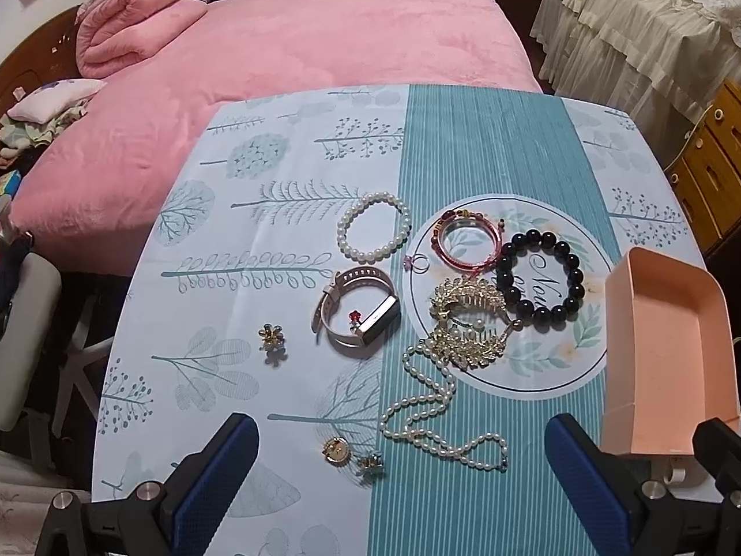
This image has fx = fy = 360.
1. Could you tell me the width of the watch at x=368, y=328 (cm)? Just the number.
6.1
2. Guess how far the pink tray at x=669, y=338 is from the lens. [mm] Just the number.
274
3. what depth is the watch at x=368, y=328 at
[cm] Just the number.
26.4
